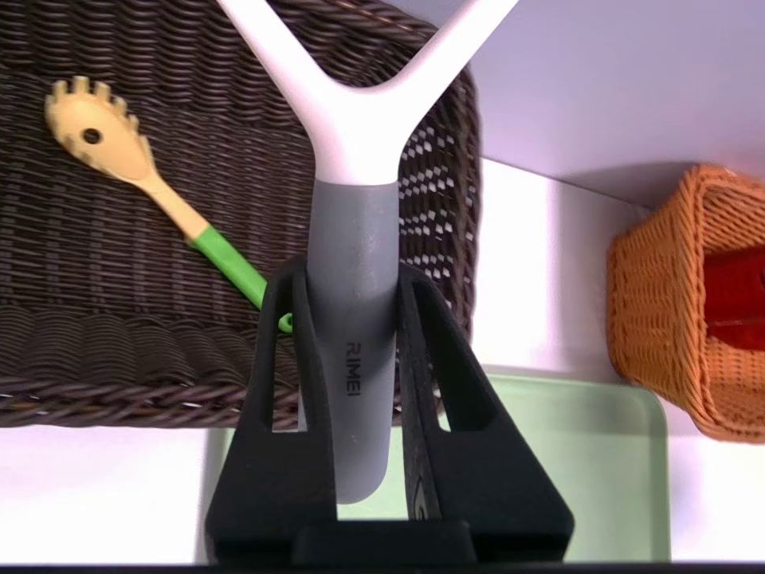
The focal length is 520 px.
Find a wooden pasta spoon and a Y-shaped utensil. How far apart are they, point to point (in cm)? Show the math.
Wooden pasta spoon: at (119, 164), depth ≈ 27.4 cm
Y-shaped utensil: at (352, 238), depth ≈ 13.8 cm
Offset in the image plane ≈ 12.5 cm
Depth offset = 27.4 - 13.8 = 13.6 cm
Total distance = √(offset in the image plane² + depth offset²) = √(12.5² + 13.6²) = 18.5 cm
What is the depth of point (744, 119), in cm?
32.5
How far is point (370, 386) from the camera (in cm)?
15.1
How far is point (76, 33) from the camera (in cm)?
25.5
